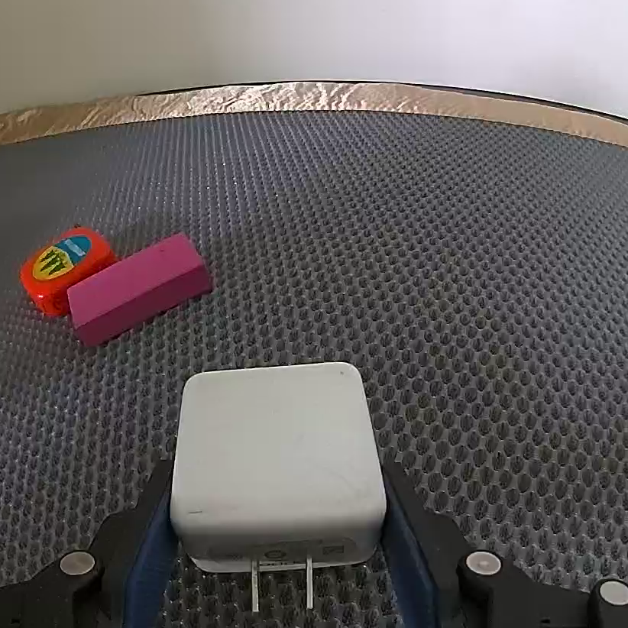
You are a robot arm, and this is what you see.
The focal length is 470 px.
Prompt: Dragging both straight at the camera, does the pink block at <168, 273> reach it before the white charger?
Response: no

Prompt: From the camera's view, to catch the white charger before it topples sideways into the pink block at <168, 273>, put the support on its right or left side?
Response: left

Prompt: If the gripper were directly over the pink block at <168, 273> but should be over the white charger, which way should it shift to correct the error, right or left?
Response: right

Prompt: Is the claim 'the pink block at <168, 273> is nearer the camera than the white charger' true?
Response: no

